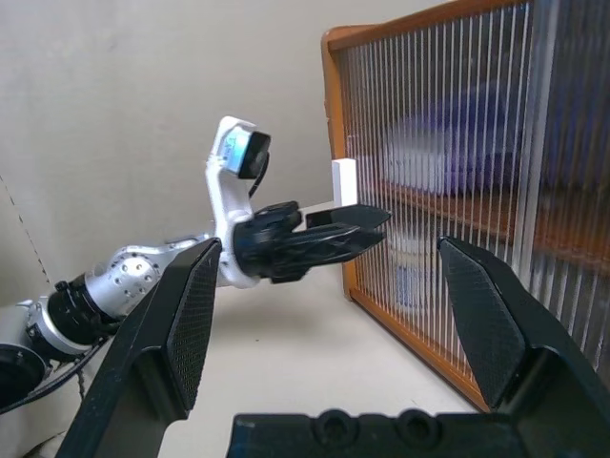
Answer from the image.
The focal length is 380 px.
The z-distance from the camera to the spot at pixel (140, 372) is 6.6 centimetres.
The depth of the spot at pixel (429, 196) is 27.2 centimetres.
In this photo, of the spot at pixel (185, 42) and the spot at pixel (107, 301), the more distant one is the spot at pixel (185, 42).
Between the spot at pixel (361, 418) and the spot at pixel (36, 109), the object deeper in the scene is the spot at pixel (36, 109).
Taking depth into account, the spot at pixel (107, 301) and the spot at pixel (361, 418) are 30.1 centimetres apart.
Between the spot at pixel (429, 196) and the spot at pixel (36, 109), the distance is 76.8 centimetres.
